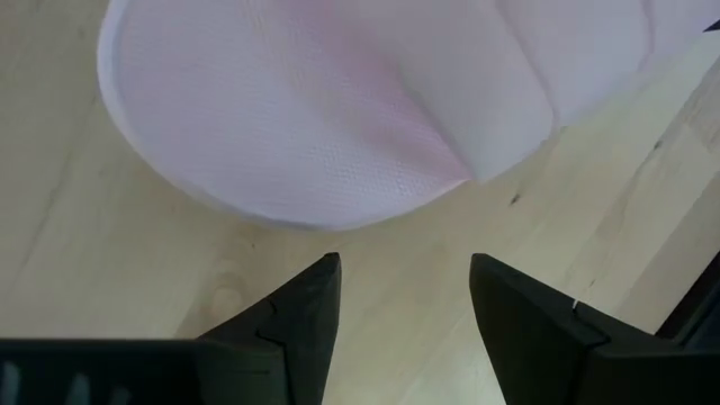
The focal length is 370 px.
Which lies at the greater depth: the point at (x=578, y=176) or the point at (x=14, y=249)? The point at (x=578, y=176).
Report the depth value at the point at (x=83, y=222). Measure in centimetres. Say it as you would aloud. Eleven centimetres.
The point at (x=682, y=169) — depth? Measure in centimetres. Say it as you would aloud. Seventeen centimetres.
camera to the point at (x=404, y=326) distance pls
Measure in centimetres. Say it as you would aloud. Fifteen centimetres.
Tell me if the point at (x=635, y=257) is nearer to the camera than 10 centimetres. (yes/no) No.
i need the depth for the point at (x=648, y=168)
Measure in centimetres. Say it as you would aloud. Sixteen centimetres.
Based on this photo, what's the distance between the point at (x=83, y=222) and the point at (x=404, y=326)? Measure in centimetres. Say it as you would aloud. Twelve centimetres.
